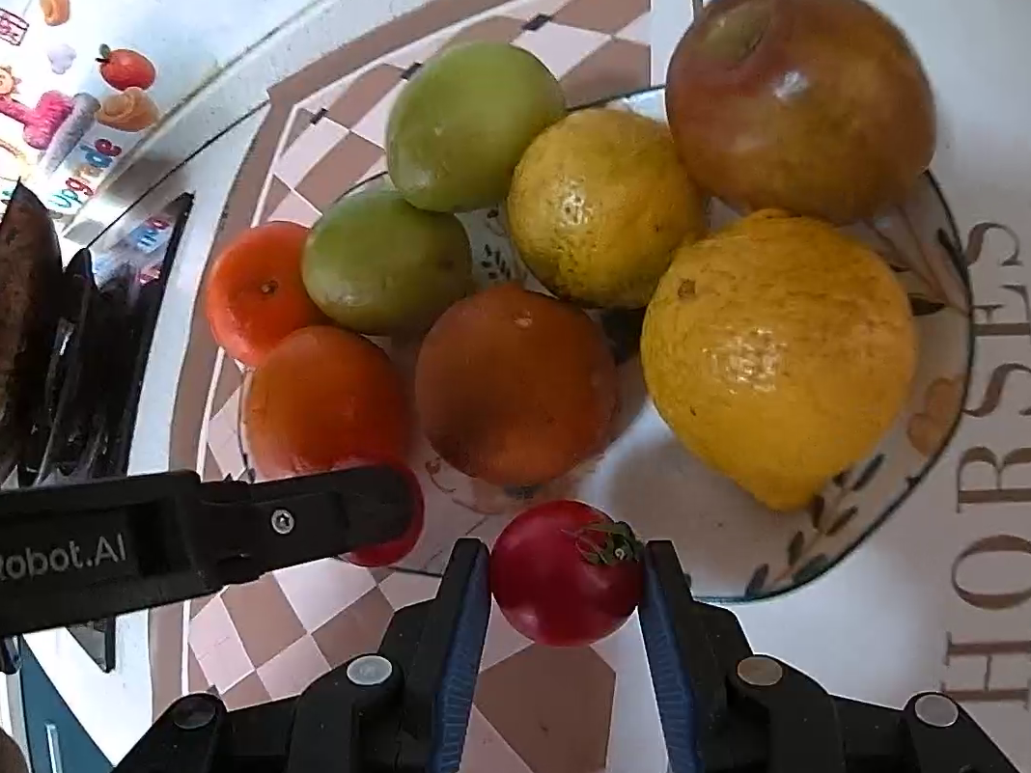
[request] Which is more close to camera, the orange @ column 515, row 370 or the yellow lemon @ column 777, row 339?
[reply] Should be the yellow lemon.
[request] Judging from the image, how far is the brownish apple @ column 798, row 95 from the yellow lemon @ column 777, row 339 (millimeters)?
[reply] They're about 50 mm apart.
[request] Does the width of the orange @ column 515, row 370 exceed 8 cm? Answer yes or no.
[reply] no
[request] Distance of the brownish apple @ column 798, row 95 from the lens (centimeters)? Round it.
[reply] It's roughly 10 cm from the lens.
